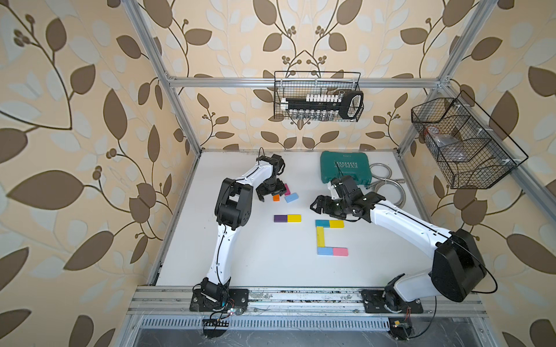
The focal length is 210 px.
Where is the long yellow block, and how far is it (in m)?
(321, 230), 0.919 m
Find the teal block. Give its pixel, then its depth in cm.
(318, 223), 93.1 cm
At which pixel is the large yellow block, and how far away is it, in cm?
(295, 218), 94.9 cm
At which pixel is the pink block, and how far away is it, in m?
(337, 251), 0.852 m
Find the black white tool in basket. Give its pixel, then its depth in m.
(349, 104), 0.853 m
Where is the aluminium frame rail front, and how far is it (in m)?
(147, 300), 0.766 m
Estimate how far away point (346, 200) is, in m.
0.653
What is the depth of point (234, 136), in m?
1.201
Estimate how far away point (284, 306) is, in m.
0.738
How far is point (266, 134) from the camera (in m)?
1.186
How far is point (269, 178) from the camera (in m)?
0.791
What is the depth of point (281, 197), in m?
1.029
